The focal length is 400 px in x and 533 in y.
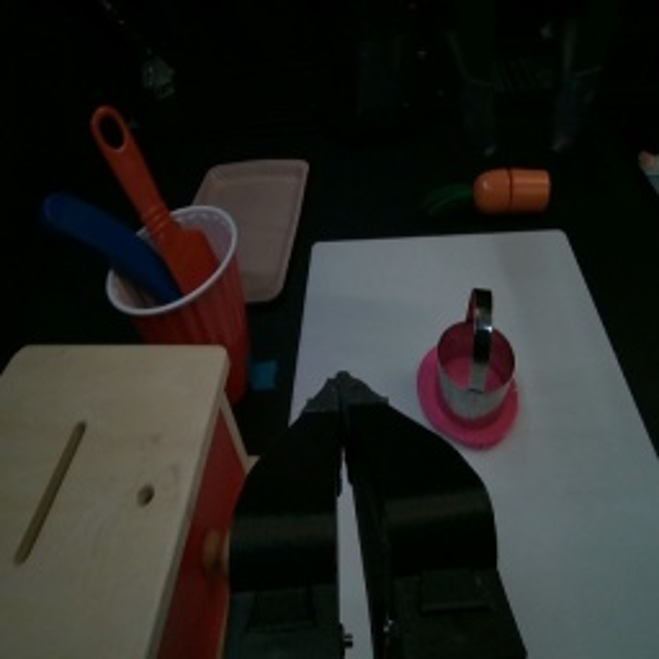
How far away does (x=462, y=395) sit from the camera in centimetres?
28.6

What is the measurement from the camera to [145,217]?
12.37 inches

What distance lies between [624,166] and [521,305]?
0.770ft

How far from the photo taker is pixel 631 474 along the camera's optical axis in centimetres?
28.0

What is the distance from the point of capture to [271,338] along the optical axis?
39.4 centimetres

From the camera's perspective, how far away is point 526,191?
426 mm

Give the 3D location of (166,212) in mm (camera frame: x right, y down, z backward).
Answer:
(-132, -71, -323)

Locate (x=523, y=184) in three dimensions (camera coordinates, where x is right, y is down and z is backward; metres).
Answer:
(0.207, -0.117, -0.427)

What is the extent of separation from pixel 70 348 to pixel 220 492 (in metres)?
0.12

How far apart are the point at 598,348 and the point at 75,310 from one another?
0.53m

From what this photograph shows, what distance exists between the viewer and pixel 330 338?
15.11 inches

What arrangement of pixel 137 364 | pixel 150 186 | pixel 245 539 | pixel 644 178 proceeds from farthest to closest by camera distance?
pixel 644 178 → pixel 150 186 → pixel 137 364 → pixel 245 539

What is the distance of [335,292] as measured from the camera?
1.367ft

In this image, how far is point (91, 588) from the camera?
0.18m

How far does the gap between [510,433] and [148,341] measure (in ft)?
0.91

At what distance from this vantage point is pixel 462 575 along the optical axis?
0.07 m

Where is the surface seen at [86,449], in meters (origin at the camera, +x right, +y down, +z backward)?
(-0.132, 0.049, -0.216)

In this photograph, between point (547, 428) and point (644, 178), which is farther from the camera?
point (644, 178)

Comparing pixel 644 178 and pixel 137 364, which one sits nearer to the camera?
pixel 137 364

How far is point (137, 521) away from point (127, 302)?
0.492 feet

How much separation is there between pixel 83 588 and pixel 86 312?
13.31 inches

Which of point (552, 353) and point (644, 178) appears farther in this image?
point (644, 178)

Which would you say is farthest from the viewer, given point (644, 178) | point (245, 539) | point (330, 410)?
point (644, 178)
